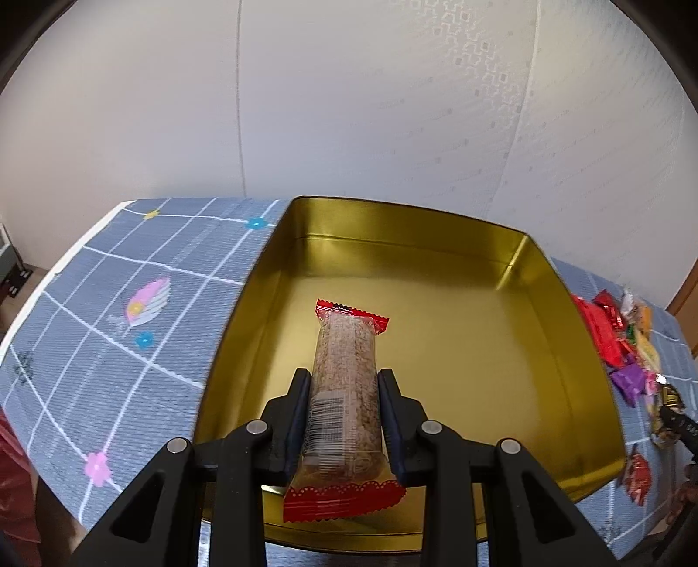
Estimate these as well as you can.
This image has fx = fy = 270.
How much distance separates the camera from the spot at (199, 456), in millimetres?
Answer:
64 millimetres
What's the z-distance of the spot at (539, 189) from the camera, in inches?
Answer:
12 inches
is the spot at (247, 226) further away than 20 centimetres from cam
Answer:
Yes
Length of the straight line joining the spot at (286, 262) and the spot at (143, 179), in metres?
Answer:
0.44 metres
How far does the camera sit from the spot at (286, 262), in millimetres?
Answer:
258 millimetres
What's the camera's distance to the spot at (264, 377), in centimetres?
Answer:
17 centimetres
